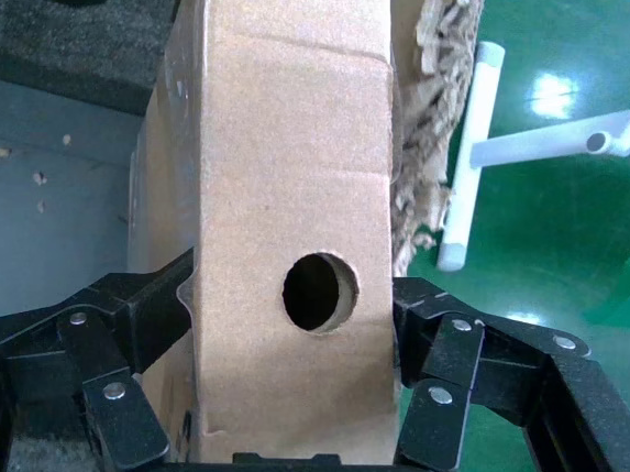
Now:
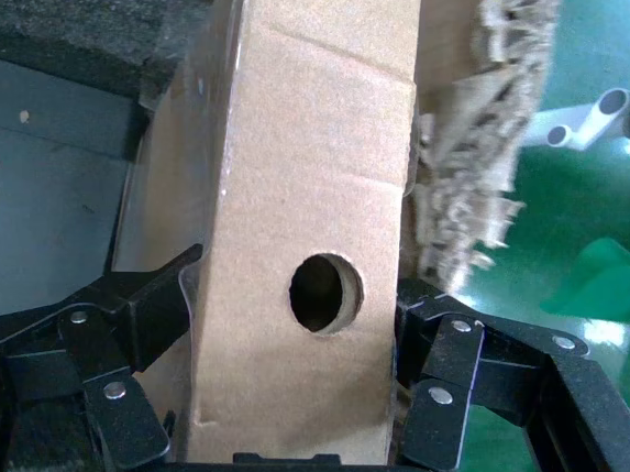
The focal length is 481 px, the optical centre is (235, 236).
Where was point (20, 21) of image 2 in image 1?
[60, 60]
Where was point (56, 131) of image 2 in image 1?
[94, 152]
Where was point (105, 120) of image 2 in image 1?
[136, 141]
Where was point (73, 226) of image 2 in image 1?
[109, 235]
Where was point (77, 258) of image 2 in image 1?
[113, 263]
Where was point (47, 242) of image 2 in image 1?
[87, 249]
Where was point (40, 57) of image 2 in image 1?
[79, 89]
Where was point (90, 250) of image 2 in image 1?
[125, 256]
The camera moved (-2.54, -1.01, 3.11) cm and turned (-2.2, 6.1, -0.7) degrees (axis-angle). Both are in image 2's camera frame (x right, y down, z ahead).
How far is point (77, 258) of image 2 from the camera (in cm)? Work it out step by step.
Match in image 1: (113, 263)
Lens distortion: small
Corrected for the turn = (113, 263) rotated by (2.2, -6.1, 0.7) degrees = (57, 243)
Parallax in x = 57 - 77 = -20 px
Pixels from centre = 57 - 235 = -178 px
Depth = (focal length * move right - pixels from centre * move ahead) / parallax = (481 * (-2.54) - (-178) * 3.11) / (-20) = (-1221.74 - (-553.58)) / (-20) = -668.16 / (-20) = 33.4 cm
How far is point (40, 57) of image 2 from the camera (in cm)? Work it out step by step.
Match in image 1: (79, 89)
Lens distortion: small
Corrected for the turn = (79, 89) rotated by (2.2, -6.1, 0.7) degrees = (20, 60)
Parallax in x = 20 - 40 = -20 px
Pixels from centre = 20 - 235 = -215 px
Depth = (focal length * move right - pixels from centre * move ahead) / parallax = (481 * (-2.54) - (-215) * 3.11) / (-20) = (-1221.74 - (-668.65)) / (-20) = -553.09 / (-20) = 27.7 cm
